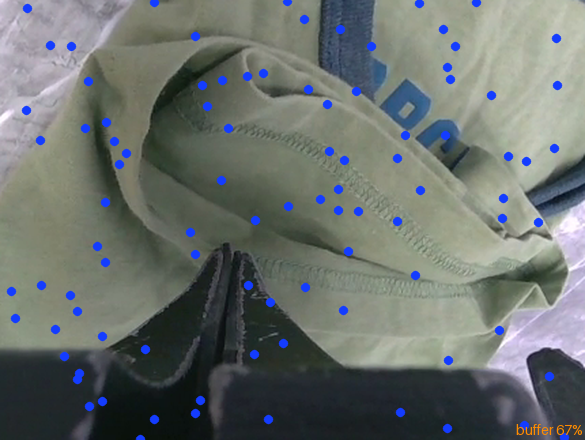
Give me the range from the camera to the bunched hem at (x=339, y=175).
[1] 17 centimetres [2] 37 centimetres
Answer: 1
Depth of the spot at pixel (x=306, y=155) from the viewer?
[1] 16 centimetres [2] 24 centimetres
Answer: 1
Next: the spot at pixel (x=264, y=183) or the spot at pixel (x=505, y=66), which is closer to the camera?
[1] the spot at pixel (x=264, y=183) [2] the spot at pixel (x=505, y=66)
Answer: 1
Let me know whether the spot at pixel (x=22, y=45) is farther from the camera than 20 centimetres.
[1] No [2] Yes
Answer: 1
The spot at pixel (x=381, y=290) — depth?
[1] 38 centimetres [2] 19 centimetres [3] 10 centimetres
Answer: 2
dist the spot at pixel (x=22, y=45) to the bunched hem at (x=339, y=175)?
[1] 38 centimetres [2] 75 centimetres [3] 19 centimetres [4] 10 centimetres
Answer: 4
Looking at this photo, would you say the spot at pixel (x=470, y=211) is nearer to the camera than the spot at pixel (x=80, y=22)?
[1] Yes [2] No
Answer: 2
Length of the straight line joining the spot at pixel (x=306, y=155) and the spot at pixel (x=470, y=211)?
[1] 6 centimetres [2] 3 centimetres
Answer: 1
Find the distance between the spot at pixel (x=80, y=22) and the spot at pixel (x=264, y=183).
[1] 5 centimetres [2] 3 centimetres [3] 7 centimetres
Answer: 3
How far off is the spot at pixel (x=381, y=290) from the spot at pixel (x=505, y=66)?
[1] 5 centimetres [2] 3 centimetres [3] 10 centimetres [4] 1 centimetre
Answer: 3
